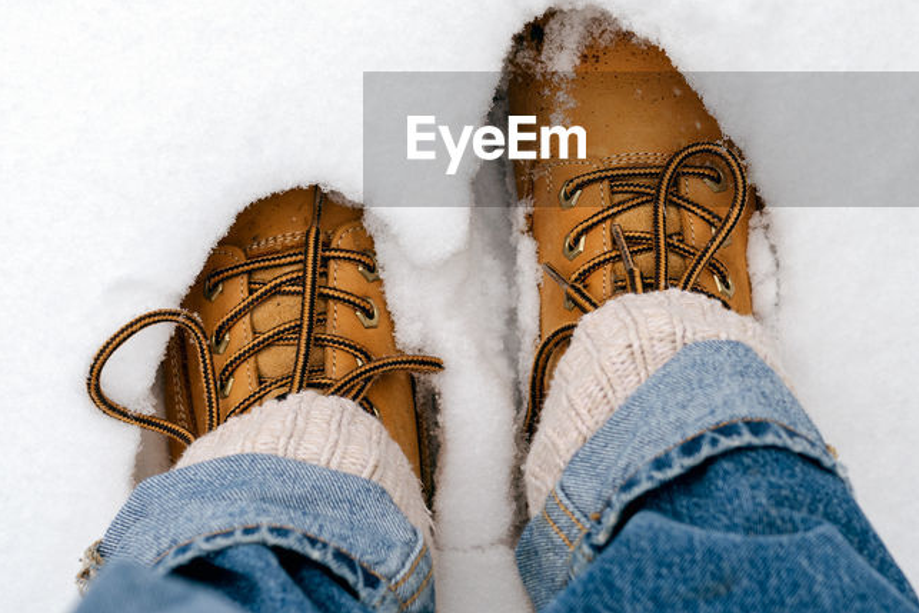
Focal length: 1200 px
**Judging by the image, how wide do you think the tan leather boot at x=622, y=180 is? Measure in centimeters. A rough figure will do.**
11 cm

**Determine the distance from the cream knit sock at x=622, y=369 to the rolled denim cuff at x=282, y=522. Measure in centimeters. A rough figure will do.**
14 cm

